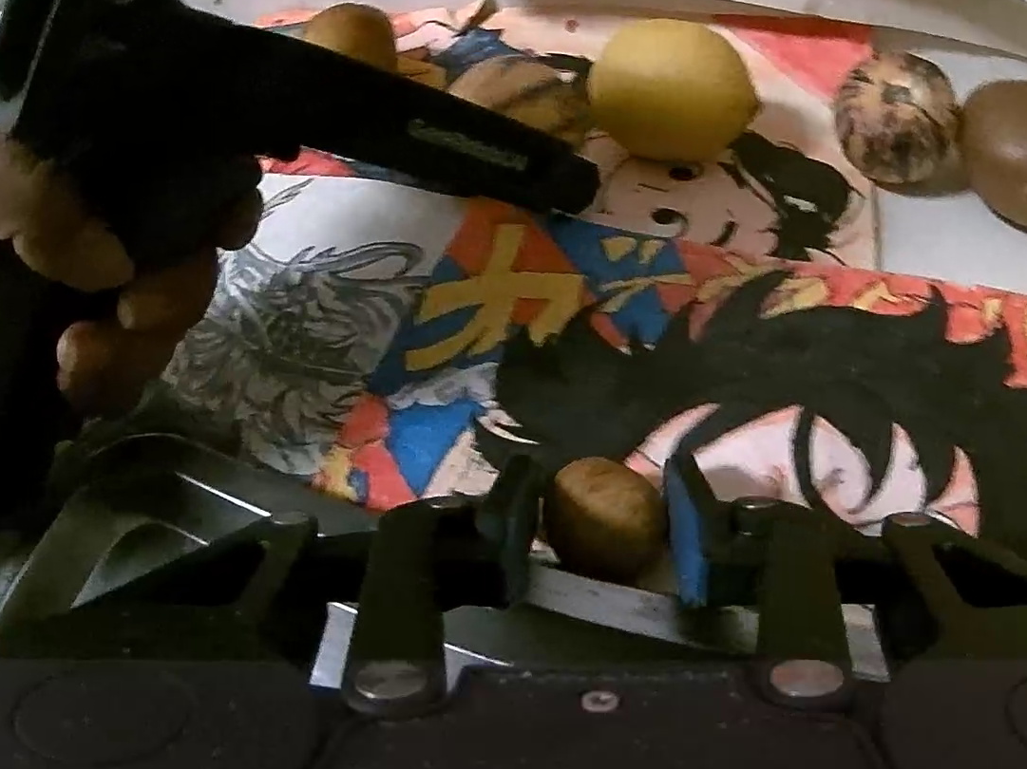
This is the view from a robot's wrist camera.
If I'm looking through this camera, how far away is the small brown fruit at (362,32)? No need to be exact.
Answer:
29 cm.
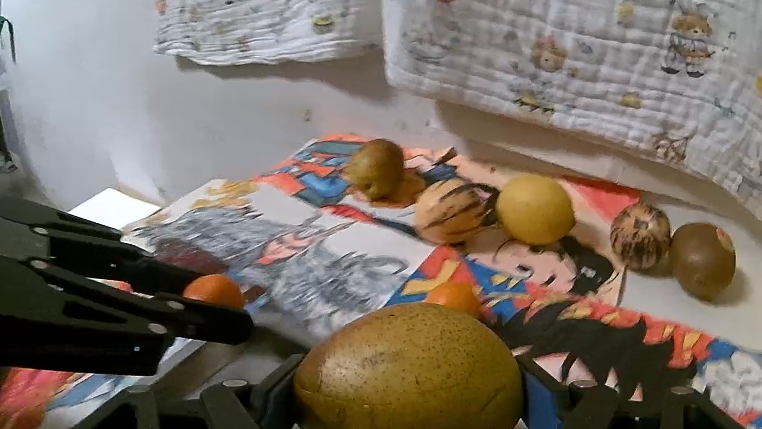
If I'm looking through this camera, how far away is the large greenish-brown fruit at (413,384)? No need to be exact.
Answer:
10 cm.
